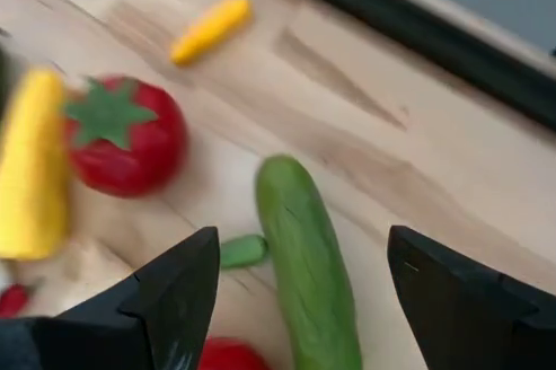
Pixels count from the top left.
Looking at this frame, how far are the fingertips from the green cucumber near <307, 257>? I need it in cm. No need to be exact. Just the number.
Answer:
8
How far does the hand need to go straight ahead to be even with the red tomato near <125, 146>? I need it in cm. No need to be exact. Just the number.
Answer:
8
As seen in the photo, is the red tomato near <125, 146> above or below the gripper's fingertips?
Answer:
above
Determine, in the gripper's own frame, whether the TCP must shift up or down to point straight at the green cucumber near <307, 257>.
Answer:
down
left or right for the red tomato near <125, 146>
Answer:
left
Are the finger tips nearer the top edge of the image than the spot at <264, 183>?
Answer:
no
